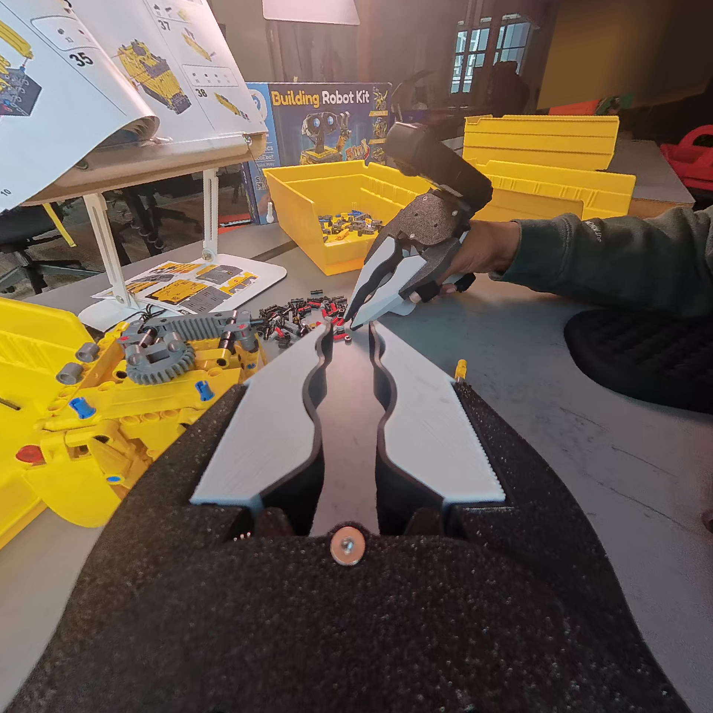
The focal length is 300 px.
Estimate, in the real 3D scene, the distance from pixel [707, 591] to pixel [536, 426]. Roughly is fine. The straight-line distance between pixel [707, 591] and pixel [536, 426] is 0.11 meters.
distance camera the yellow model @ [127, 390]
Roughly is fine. As far as I can tell, the yellow model @ [127, 390] is 0.13 meters from the camera.
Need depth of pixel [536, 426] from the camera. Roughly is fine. As far as I can tell, pixel [536, 426] is 0.24 meters from the camera.
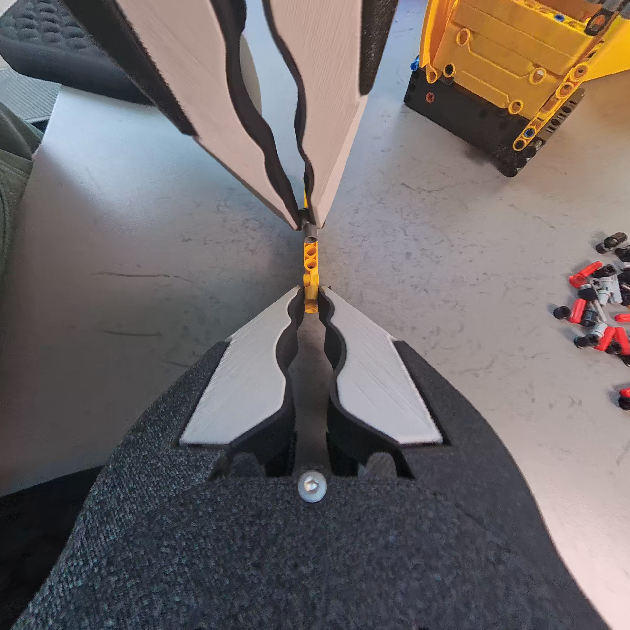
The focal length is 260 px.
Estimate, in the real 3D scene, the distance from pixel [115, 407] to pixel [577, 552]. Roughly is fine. The straight-line distance between pixel [115, 407] and pixel [577, 552] is 0.24 meters.
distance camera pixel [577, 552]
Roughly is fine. As far as I can tell, pixel [577, 552] is 0.12 meters from the camera.
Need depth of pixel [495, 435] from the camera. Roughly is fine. As far as I can tell, pixel [495, 435] is 0.06 meters from the camera.
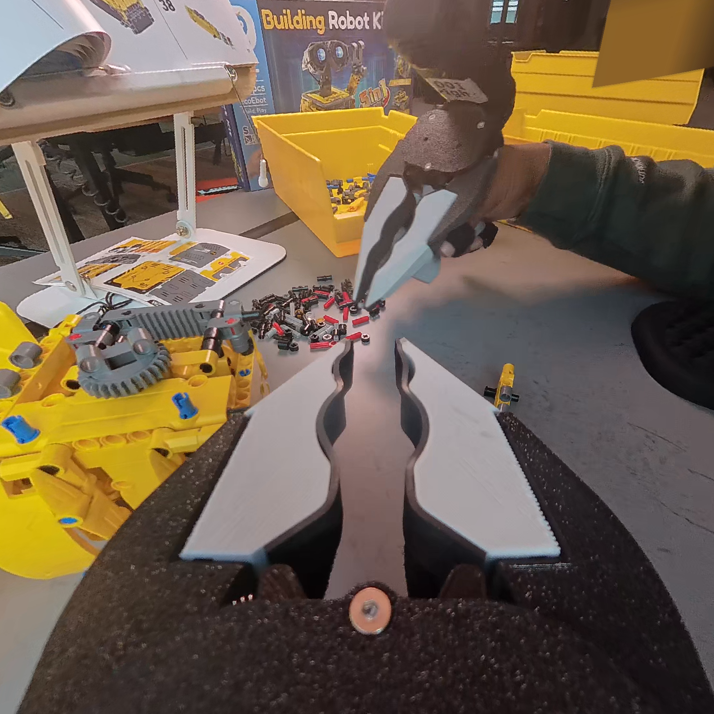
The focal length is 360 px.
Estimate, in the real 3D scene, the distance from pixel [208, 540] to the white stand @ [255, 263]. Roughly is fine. The straight-line distance between pixel [208, 540] and the white stand @ [255, 263] is 0.39 meters.
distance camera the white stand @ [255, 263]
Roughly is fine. As far as I can tell, the white stand @ [255, 263] is 0.42 meters from the camera.
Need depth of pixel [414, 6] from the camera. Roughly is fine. As far as I can tell, pixel [414, 6] is 0.21 meters from the camera.
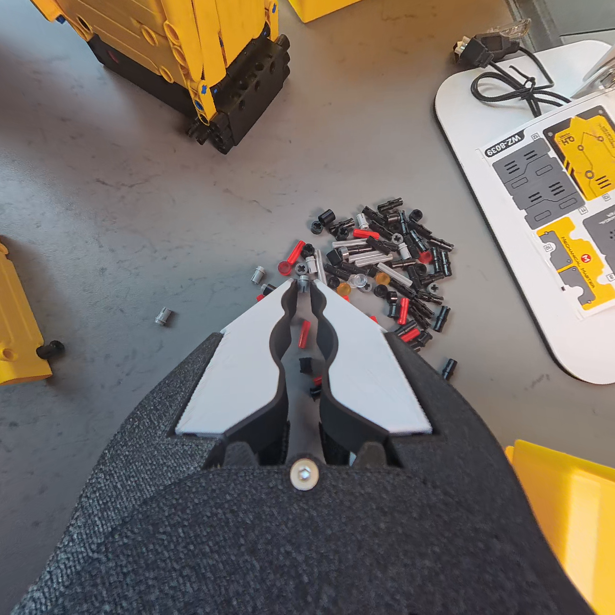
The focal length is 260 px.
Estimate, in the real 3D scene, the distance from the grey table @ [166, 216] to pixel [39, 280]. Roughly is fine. The straight-line distance between the grey table @ [166, 216] and pixel [39, 280] is 0.08 meters.
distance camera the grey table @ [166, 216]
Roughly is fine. As far as I can tell, the grey table @ [166, 216] is 0.16 meters from the camera.
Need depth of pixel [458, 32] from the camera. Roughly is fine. As far as I can tell, pixel [458, 32] is 0.19 meters from the camera.
